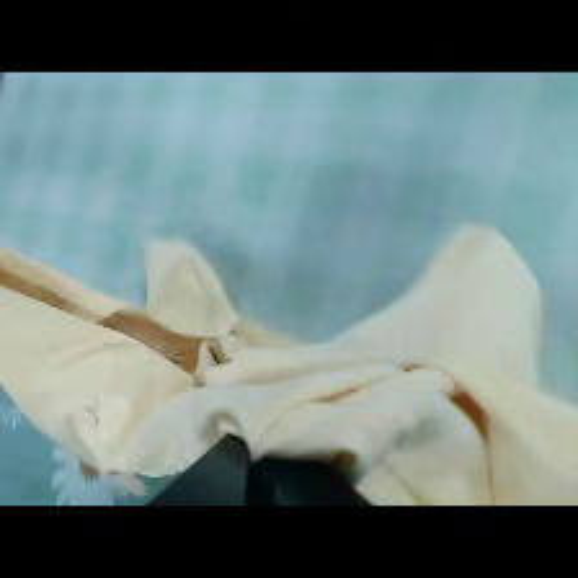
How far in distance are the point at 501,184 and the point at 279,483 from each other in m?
0.344

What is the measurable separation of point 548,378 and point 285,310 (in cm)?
20.1

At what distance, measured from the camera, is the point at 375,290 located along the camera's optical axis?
44.9 cm

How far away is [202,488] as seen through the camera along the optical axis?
13.8 centimetres

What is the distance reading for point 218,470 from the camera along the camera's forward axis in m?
0.149

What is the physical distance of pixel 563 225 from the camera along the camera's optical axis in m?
0.388

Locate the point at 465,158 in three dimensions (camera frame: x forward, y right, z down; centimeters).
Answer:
(43.3, 15.7, -11.9)

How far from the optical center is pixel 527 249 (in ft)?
1.300

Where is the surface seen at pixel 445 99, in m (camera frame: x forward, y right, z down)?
(0.451, 0.147, -0.169)

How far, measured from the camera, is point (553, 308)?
381mm

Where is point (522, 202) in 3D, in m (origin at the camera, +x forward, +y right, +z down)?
(0.405, 0.185, -0.081)

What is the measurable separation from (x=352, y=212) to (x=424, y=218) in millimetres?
59

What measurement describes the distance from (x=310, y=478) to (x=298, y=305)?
0.342 meters

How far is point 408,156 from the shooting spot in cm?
45.8

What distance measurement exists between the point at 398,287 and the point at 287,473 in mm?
312

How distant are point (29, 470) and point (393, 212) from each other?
45.7 centimetres

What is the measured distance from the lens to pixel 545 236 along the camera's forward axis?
15.44 inches

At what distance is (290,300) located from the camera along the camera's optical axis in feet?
1.600
